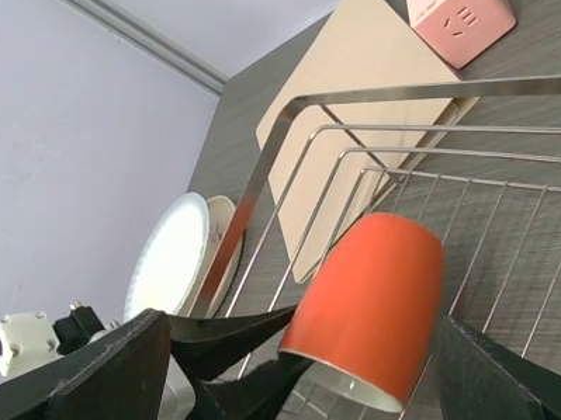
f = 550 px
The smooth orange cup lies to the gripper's right.
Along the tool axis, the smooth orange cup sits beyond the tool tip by 8.7 centimetres.
